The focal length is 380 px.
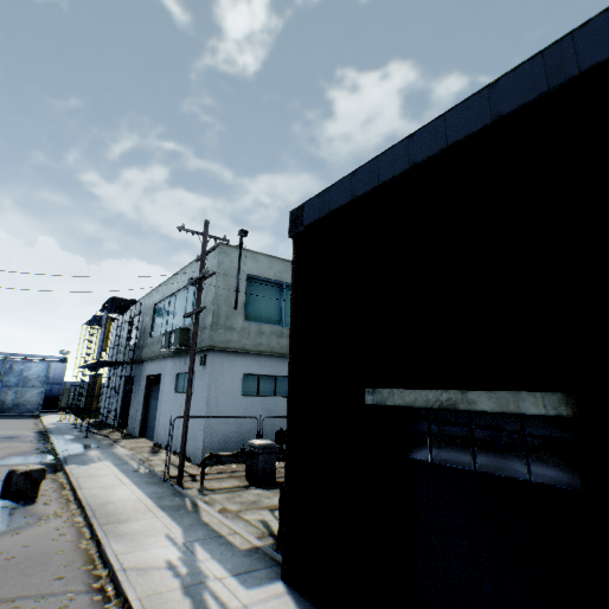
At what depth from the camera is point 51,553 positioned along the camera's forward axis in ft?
25.9

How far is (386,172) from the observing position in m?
4.33

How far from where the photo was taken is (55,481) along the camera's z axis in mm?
13522

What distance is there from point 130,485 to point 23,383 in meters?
36.9

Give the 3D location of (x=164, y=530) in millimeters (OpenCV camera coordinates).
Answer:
(-3292, 5214, 8982)

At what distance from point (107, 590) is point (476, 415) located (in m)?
6.78

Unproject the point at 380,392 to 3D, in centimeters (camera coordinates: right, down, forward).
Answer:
(110, 128, 572)

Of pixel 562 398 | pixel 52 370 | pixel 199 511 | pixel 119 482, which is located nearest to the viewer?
pixel 562 398

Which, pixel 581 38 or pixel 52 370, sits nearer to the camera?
pixel 581 38

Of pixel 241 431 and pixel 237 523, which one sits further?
pixel 241 431

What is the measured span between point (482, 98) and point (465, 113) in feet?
0.59

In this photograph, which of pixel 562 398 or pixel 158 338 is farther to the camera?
pixel 158 338

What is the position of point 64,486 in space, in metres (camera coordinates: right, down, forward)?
(-8.26, 6.20, 12.97)

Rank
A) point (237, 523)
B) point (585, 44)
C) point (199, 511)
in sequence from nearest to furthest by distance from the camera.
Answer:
1. point (585, 44)
2. point (237, 523)
3. point (199, 511)

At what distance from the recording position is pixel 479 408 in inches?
178

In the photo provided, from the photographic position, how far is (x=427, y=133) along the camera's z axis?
12.9 ft

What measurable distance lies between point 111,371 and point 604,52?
39497 millimetres

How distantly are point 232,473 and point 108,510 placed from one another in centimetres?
588

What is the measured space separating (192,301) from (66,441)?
36.7ft

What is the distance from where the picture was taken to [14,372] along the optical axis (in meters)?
39.8

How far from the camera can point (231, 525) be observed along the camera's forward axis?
376 inches

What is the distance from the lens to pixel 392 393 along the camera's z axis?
554 centimetres

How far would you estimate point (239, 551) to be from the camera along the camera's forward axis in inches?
318
